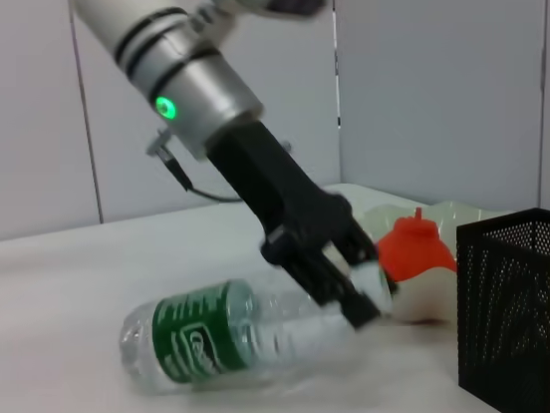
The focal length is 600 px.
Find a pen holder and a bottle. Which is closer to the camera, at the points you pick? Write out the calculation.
Pen holder: at (544, 275), depth ≈ 32.2 cm
Bottle: at (189, 338), depth ≈ 37.7 cm
Comparison: 32.2 < 37.7
Closer to the camera: pen holder
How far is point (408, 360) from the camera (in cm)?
43.9
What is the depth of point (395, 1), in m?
0.87
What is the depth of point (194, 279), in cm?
63.2
